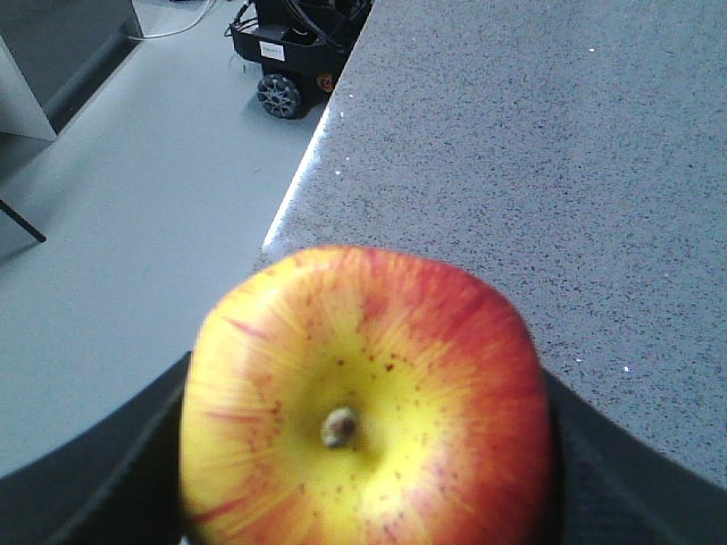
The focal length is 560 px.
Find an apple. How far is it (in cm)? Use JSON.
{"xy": [365, 405], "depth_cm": 9.1}
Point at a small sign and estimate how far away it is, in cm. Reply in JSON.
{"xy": [268, 50], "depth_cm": 180.1}
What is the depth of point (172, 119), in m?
1.947
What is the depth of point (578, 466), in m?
0.081
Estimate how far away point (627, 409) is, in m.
0.386
